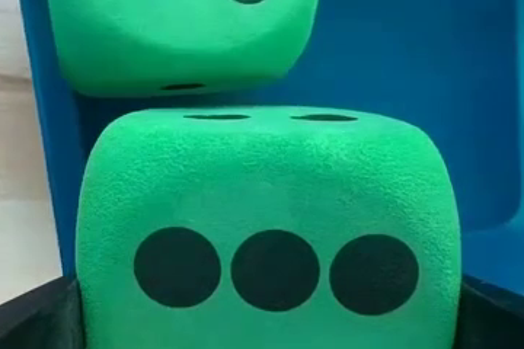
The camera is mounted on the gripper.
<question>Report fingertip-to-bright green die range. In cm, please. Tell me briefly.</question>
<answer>Roughly 1.7 cm.</answer>
